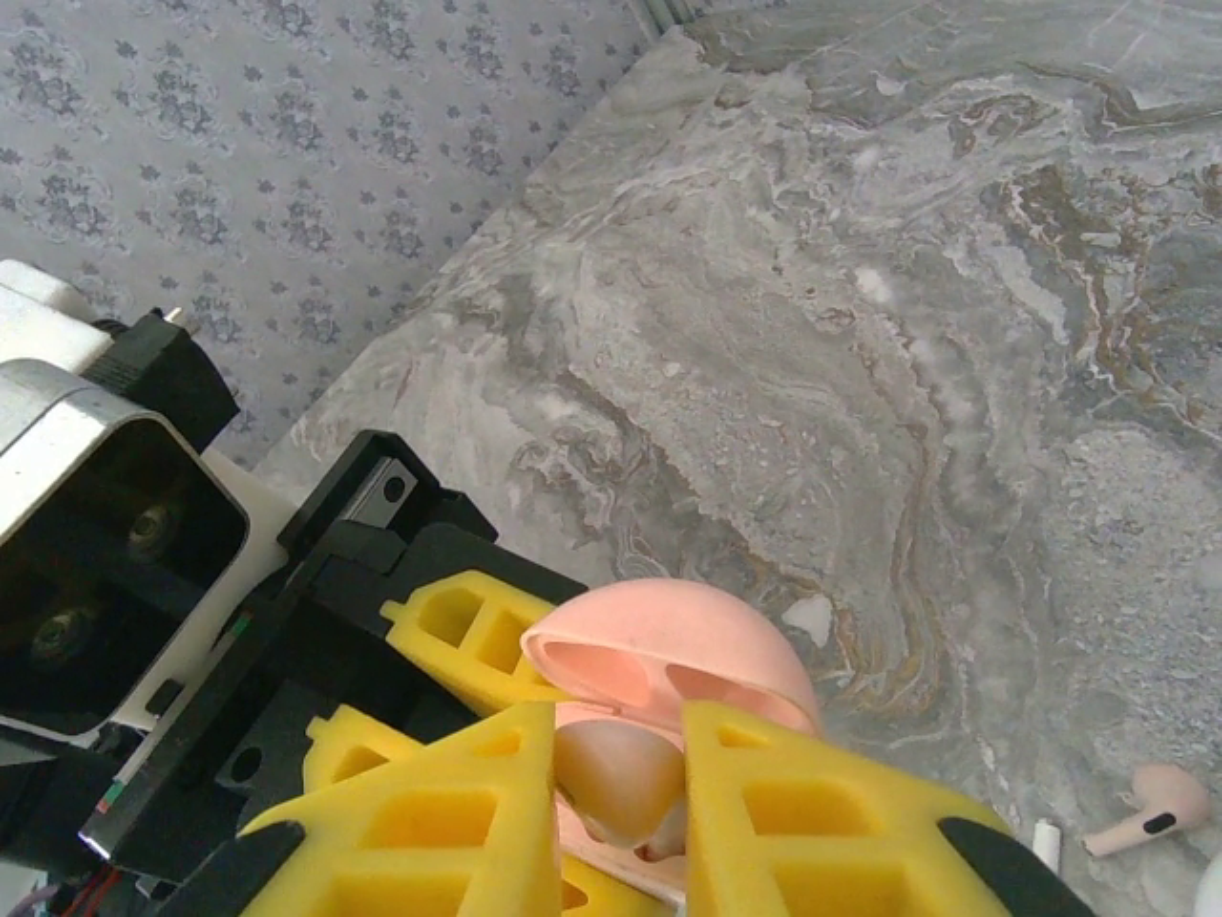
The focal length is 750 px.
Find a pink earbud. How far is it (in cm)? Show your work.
Position in the image: (1173, 801)
Edges: (1133, 779), (1152, 837)
Span in the image = sqrt((1152 - 1133)^2 + (837 - 779)^2) = 61 px
True span: about 1.6 cm
Distance from the camera = focal length * true span / span in the image = 750 * 1.6 / 61 = 19.7 cm
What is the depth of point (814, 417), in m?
0.343
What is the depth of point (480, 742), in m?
0.081
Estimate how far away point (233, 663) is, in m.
0.140
